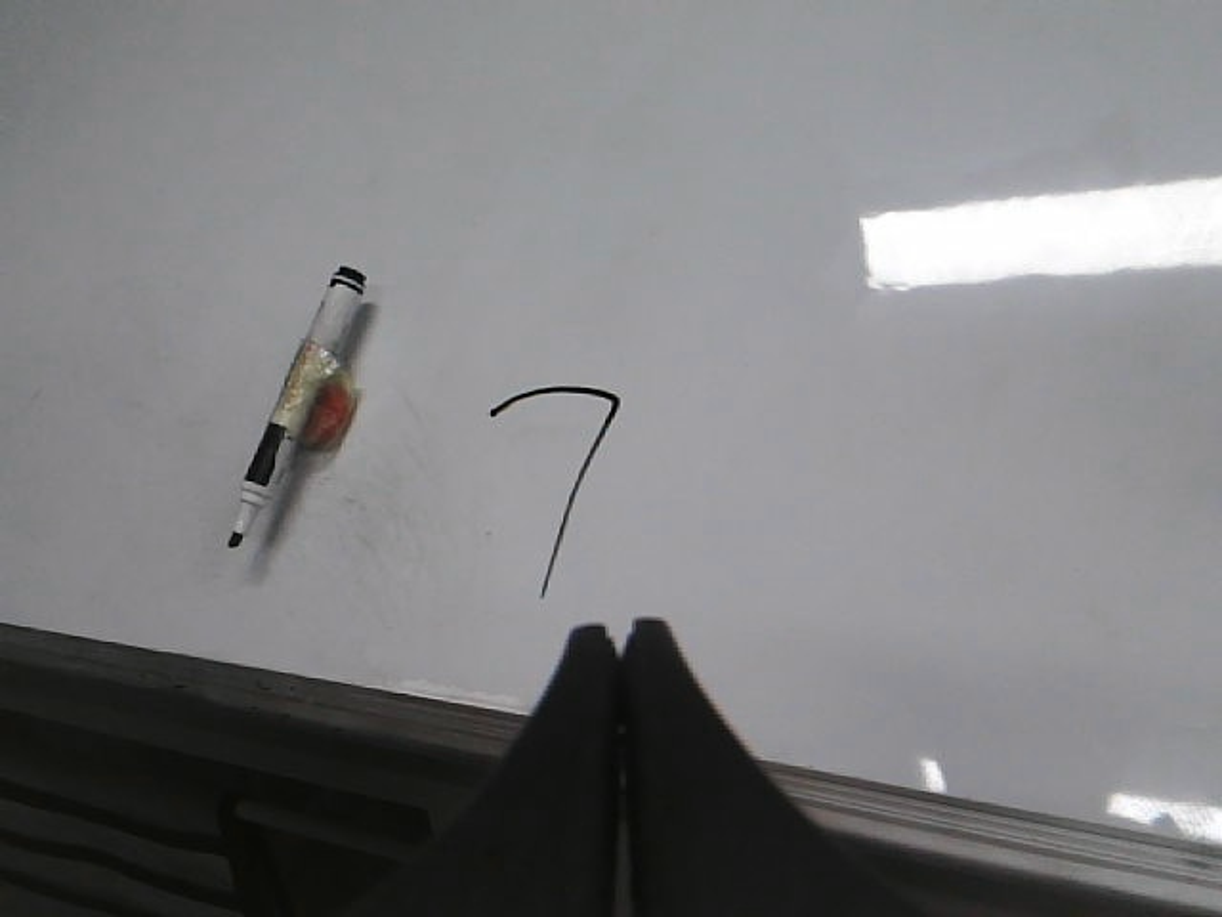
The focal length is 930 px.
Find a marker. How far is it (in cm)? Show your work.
Position in the image: (316, 363)
Edge pixels: (234, 547), (360, 273)
Span in the image = sqrt((360 - 234)^2 + (547 - 273)^2) = 302 px
True span: about 13.6 cm
Depth = focal length * true span / span in the image = 930 * 13.6 / 302 = 41.9 cm
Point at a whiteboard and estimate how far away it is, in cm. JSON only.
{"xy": [919, 516], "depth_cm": 32.0}
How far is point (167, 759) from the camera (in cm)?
53.2
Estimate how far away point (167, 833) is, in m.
0.556
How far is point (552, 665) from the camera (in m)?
0.358
